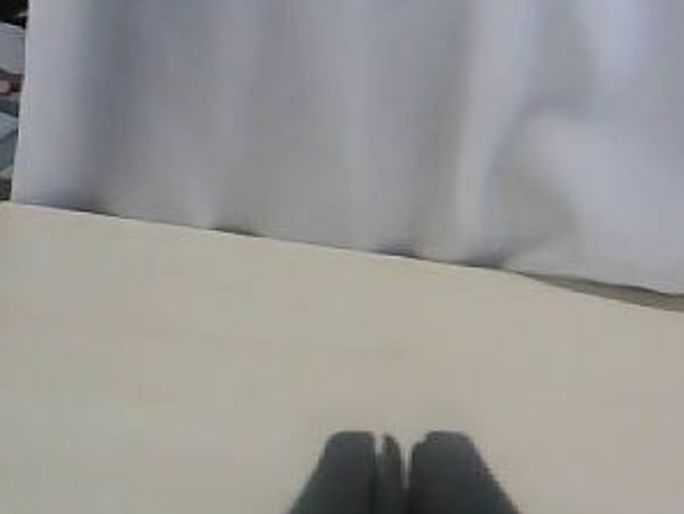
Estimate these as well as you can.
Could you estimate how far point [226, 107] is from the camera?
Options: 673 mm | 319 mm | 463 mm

673 mm

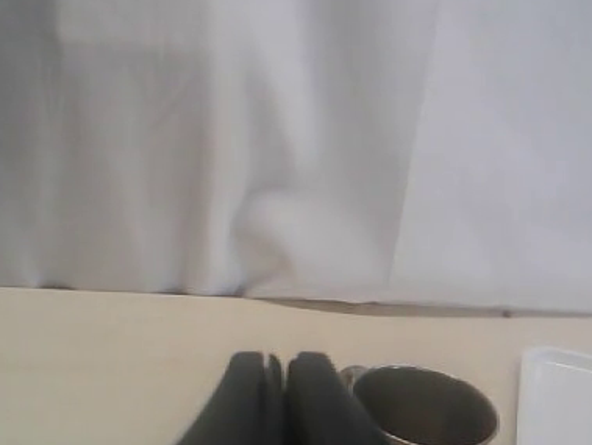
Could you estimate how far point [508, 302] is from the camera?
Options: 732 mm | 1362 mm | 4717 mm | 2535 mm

732 mm

